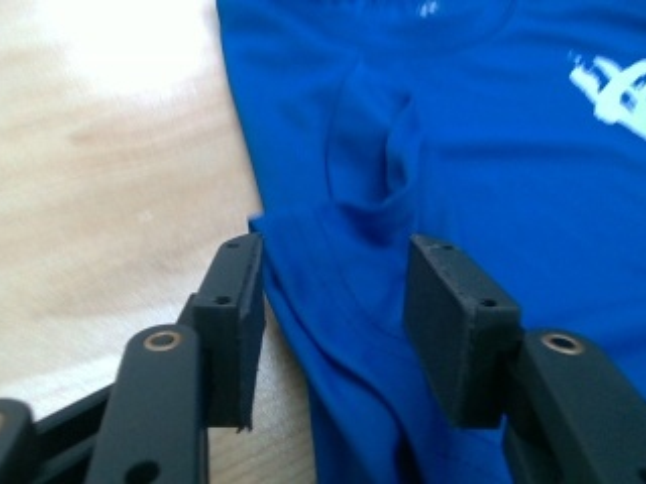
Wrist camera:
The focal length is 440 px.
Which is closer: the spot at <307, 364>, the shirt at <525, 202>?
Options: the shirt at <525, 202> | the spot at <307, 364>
the spot at <307, 364>
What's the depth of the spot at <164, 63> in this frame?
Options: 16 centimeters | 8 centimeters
16 centimeters
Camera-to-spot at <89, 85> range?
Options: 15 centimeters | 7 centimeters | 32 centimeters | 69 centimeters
15 centimeters
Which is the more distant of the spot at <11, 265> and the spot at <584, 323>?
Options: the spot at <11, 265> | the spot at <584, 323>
the spot at <584, 323>
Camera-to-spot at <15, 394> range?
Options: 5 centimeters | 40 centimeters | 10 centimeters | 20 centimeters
10 centimeters
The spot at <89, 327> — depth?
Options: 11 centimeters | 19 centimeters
11 centimeters
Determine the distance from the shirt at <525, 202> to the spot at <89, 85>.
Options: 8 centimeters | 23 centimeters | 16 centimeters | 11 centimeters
16 centimeters
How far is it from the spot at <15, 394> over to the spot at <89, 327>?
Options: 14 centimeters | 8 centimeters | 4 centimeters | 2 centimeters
2 centimeters
